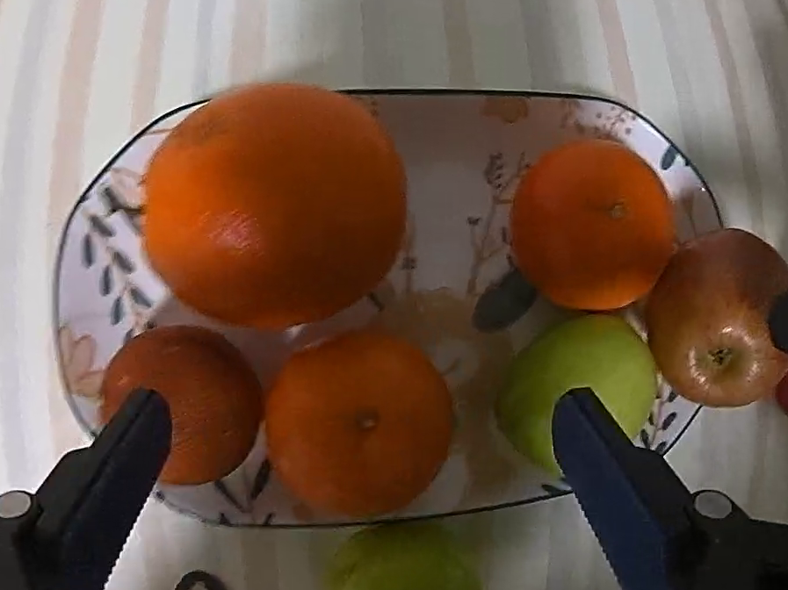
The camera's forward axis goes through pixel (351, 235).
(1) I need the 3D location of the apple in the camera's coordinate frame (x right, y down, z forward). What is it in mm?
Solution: (113, 23, 145)
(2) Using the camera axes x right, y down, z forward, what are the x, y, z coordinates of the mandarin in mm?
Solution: (0, 52, 150)
